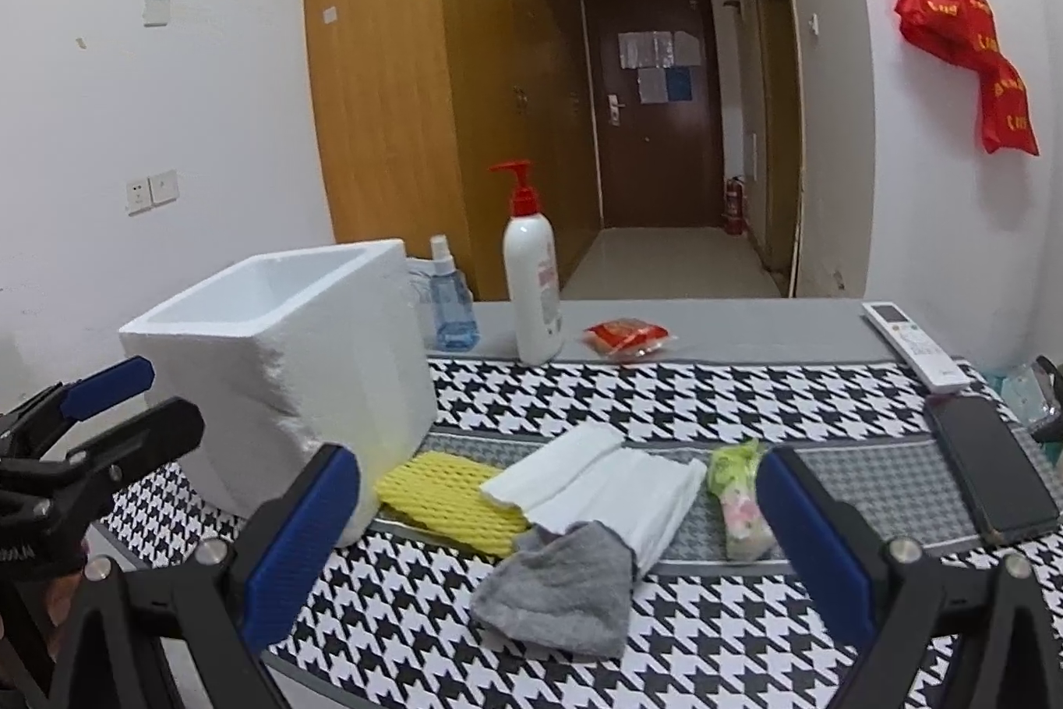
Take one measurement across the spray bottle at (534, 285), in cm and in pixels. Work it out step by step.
True size ≈ 20.0 cm
Endpoints: (516, 160), (545, 362)
Size in pixels = √((545 − 516)² + (362 − 160)²) = 204 px
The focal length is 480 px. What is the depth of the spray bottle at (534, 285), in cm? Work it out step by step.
Depth = focal length × true size ÷ size in pixels = 480 × 20.0 ÷ 204 = 47.1 cm
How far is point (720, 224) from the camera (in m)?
3.794
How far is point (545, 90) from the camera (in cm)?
240.8
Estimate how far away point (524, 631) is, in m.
0.191
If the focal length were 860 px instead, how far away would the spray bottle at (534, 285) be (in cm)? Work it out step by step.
Depth = focal length × true size ÷ size in pixels = 860 × 20.0 ÷ 204 = 84.3 cm
